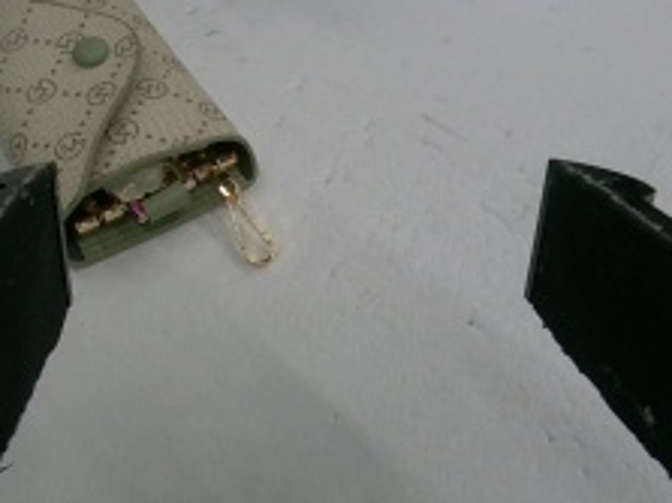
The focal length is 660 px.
In this image, which is closer: point (607, 332) or the pouch seen at (91, 103)?
a. point (607, 332)
b. the pouch seen at (91, 103)
a
What's nearer the camera in this picture, point (52, 43) or point (378, 468)?
a. point (52, 43)
b. point (378, 468)
b
Estimate depth: point (182, 236).
a. 106 millimetres
b. 62 millimetres
c. 180 millimetres
c
